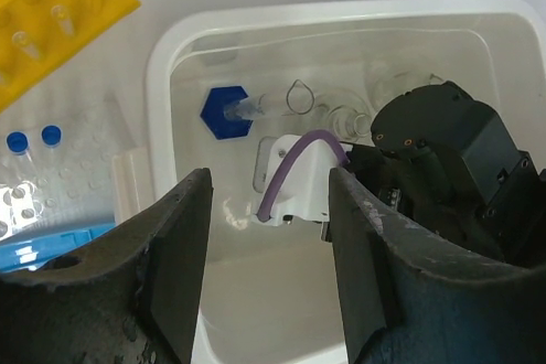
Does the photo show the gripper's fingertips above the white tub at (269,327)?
Yes.
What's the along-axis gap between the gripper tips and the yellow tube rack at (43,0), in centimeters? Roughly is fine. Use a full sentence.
The yellow tube rack at (43,0) lies ahead of the gripper tips, along the gripper axis, by 24 centimeters.
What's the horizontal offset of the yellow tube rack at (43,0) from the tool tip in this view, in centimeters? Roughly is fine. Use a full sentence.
The left/right gap between the gripper fingers and the yellow tube rack at (43,0) measures 20 centimeters left.
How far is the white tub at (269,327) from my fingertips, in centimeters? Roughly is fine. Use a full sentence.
The gap between the jaw tips and the white tub at (269,327) is about 20 centimeters.
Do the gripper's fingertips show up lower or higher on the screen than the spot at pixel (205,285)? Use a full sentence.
The gripper's fingertips are higher in the image.
